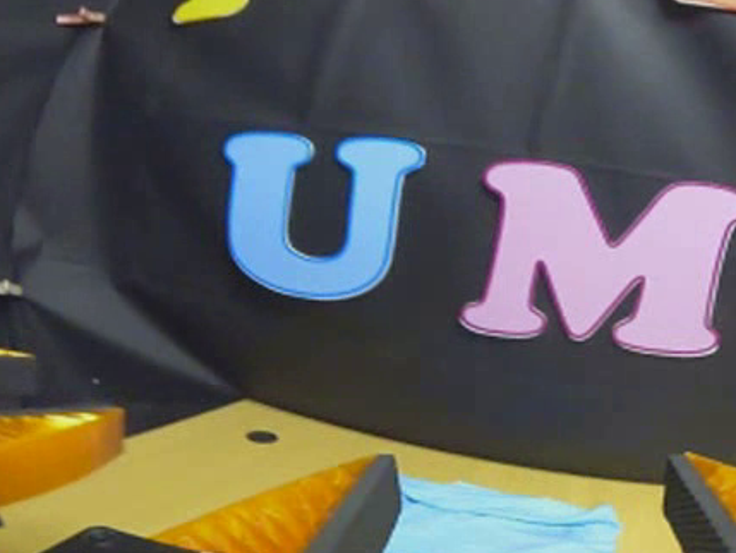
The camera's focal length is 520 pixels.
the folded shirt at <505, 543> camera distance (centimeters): 56
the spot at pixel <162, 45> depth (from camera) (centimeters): 80
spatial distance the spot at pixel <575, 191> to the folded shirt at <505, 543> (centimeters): 58
